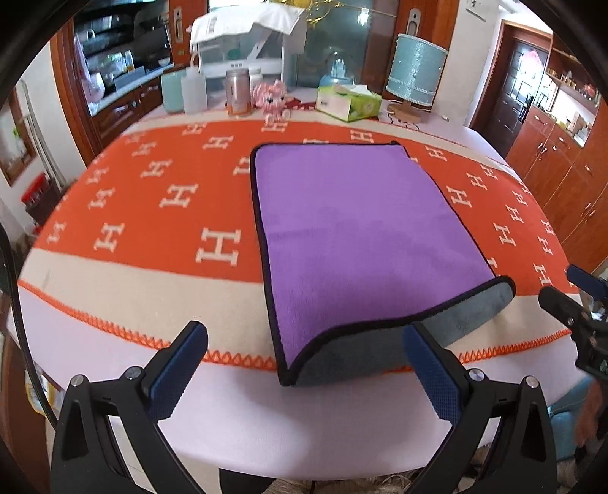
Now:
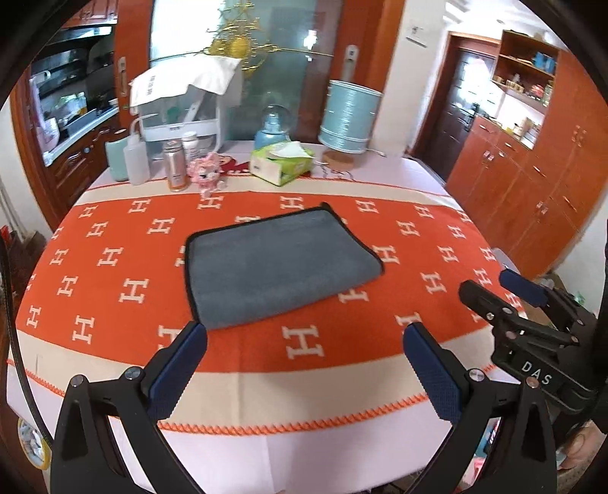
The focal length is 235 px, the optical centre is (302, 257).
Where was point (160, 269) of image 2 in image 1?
[213, 176]
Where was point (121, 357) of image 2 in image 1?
[149, 262]
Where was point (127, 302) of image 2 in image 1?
[168, 207]
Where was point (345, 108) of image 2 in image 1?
[413, 59]
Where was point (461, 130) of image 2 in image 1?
[516, 121]
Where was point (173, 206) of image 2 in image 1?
[232, 128]
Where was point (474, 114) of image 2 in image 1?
[528, 105]
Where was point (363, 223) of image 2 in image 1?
[434, 165]
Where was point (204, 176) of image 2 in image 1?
[270, 101]
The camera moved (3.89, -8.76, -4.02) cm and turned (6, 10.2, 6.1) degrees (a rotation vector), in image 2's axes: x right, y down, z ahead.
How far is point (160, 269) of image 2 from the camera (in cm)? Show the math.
In image 1: (213, 176)
Lens distortion: too large to triangulate
Depth ≈ 32.9 cm
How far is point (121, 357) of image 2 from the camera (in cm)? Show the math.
In image 1: (149, 262)
Lens distortion: too large to triangulate
Depth ≈ 22.5 cm
